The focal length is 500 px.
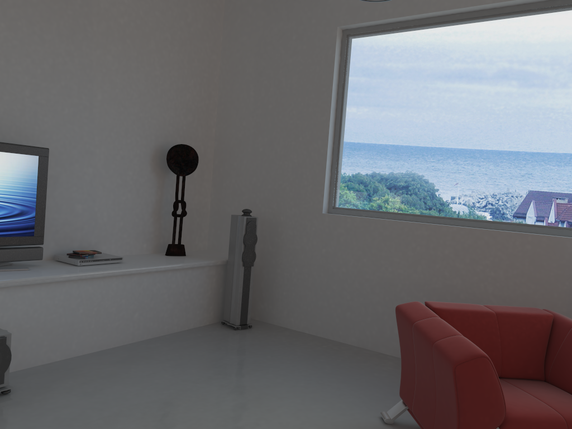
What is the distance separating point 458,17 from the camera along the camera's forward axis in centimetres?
420

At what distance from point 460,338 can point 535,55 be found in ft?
8.40

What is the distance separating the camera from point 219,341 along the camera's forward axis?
4.42m

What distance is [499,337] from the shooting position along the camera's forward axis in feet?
9.82

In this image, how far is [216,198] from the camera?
5633mm

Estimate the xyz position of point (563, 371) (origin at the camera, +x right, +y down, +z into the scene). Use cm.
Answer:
(159, 90, 284)

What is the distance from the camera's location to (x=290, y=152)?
5.05 meters

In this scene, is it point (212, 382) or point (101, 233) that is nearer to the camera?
point (212, 382)

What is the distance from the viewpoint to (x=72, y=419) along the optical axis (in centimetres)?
278

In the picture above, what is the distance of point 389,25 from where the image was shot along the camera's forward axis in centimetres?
457

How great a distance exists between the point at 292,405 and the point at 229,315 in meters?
1.85

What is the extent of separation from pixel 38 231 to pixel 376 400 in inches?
110

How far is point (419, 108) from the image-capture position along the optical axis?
174 inches

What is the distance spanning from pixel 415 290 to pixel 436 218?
2.15 feet

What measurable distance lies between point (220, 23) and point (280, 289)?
304 cm

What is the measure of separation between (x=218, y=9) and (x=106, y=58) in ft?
5.41

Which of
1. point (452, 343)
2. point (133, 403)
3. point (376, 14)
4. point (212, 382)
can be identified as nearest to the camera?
point (452, 343)

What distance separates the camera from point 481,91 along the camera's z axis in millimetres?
4119

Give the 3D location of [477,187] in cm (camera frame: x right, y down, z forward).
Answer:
(160, -22, 413)

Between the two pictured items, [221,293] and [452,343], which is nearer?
[452,343]

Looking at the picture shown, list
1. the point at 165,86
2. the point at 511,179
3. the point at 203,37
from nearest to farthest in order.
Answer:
the point at 511,179 < the point at 165,86 < the point at 203,37

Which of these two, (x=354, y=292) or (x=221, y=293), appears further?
(x=221, y=293)

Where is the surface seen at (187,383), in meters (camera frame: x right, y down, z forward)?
(-0.68, 1.17, 3.42)
